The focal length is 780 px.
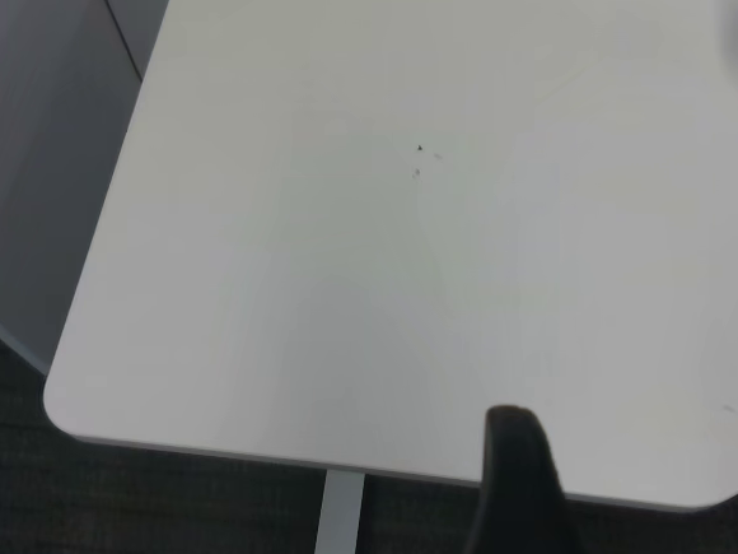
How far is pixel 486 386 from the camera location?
48.5 centimetres

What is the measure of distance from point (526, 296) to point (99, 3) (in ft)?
2.694

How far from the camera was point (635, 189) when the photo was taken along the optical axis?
1.796ft

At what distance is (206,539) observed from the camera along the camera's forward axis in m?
1.294

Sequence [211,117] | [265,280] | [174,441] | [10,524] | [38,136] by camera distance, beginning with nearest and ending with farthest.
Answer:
[174,441]
[265,280]
[211,117]
[38,136]
[10,524]

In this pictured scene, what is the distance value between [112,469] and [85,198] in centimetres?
51.3

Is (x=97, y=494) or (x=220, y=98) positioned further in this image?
(x=97, y=494)

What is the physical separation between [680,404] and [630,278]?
0.291 ft

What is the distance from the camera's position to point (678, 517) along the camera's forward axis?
1247mm

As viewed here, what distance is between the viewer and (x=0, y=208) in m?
0.918

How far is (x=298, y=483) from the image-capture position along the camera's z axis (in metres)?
1.326

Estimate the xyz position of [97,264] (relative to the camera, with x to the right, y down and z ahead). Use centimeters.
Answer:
(-18.6, -0.9, 53.9)

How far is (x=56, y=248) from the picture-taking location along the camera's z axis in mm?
1045

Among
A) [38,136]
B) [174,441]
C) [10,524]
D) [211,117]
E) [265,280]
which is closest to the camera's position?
[174,441]

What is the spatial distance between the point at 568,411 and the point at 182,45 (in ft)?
1.352

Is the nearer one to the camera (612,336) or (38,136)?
(612,336)

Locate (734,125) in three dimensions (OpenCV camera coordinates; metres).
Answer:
(0.265, -0.110, 0.569)

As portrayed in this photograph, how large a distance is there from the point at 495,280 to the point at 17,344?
705 mm

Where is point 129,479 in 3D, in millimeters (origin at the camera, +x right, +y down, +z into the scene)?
(-409, 347, 1345)

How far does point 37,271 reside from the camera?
1.009 m

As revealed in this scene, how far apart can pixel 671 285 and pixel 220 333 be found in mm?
297

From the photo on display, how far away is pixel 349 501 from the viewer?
1281mm

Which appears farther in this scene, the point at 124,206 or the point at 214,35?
the point at 214,35
